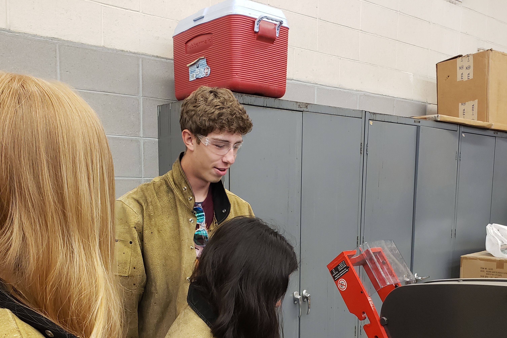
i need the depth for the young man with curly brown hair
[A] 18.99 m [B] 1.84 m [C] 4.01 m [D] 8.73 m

B

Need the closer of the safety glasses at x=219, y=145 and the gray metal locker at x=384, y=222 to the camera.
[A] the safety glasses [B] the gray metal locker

A

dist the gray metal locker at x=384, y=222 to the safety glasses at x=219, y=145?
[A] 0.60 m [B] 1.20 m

B

